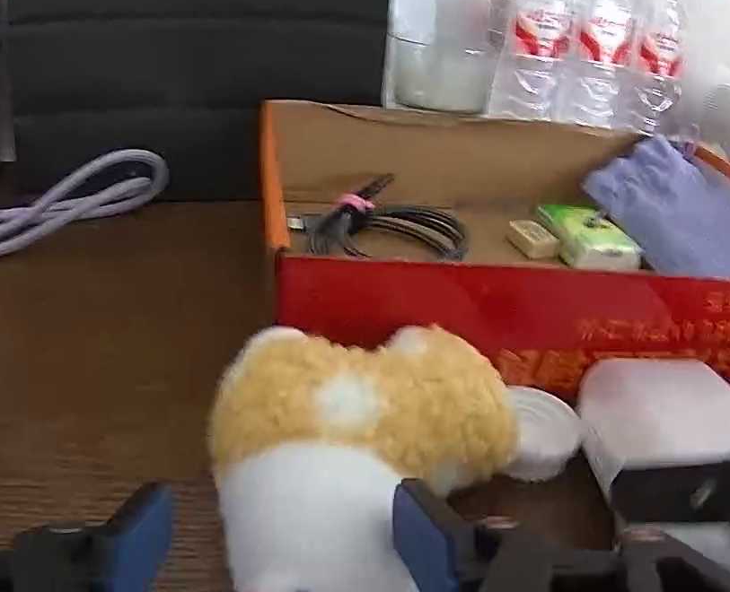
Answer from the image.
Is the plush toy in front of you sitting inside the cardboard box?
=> No, it's outside it
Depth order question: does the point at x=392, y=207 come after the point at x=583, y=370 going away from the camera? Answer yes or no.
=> yes
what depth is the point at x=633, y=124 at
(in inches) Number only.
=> 22.0
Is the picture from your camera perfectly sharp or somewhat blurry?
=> Somewhat blurry
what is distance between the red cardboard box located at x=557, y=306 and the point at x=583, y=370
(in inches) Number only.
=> 1.4
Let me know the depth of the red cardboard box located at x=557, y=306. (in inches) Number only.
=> 9.7
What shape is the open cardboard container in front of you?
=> Rectangular
